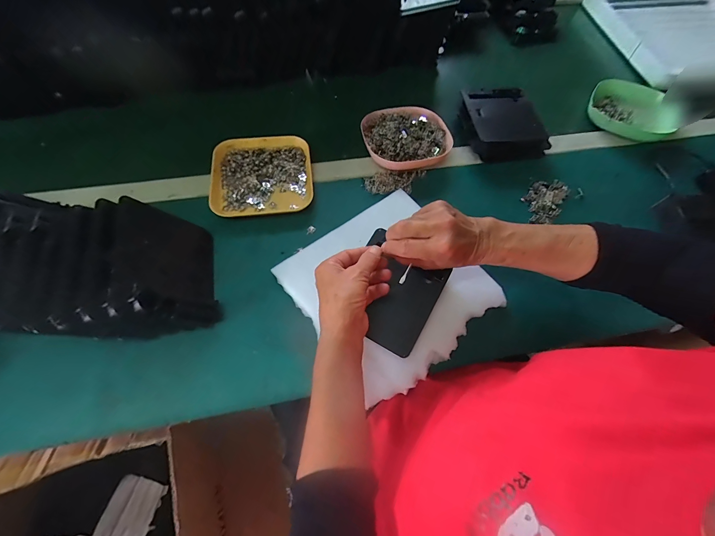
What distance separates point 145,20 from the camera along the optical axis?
1.506ft

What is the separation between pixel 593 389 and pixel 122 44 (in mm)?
722

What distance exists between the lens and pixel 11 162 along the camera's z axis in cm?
47.5

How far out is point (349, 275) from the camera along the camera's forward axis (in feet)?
1.043

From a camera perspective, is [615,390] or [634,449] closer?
[634,449]

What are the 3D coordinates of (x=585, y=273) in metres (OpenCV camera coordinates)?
(0.251, 0.006, 0.347)

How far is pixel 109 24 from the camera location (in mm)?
452

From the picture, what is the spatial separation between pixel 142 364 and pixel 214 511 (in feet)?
0.850

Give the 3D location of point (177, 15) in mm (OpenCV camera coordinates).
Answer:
(-263, -370, 460)

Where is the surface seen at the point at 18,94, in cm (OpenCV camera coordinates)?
(-52.3, -26.7, 48.5)

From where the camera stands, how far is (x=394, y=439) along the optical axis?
1.142 ft

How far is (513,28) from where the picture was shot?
65.3 centimetres

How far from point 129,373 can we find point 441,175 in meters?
0.493

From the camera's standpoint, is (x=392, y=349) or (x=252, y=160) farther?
(x=252, y=160)

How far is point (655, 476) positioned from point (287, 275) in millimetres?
361

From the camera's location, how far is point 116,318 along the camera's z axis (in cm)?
29.9

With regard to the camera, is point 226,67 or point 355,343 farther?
point 226,67

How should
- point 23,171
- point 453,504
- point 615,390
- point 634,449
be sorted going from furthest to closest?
point 23,171 → point 615,390 → point 453,504 → point 634,449

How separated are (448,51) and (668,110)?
464 mm

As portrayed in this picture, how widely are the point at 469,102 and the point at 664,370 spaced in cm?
45.2

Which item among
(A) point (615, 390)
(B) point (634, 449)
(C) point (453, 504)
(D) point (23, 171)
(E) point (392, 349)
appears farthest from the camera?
(D) point (23, 171)

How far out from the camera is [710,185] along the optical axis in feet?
1.582

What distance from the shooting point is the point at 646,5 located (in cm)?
70.3
